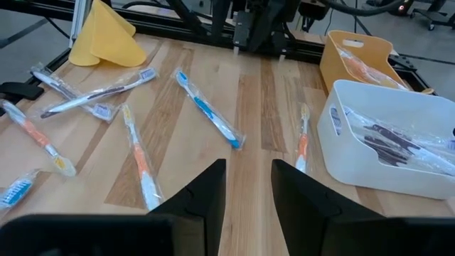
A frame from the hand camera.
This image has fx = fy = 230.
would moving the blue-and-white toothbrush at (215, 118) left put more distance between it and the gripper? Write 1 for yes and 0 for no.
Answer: 1
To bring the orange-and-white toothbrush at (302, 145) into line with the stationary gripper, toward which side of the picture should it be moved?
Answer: left
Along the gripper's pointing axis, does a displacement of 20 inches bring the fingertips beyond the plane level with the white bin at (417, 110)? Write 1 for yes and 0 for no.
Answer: 1
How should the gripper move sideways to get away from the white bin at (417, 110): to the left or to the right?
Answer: left
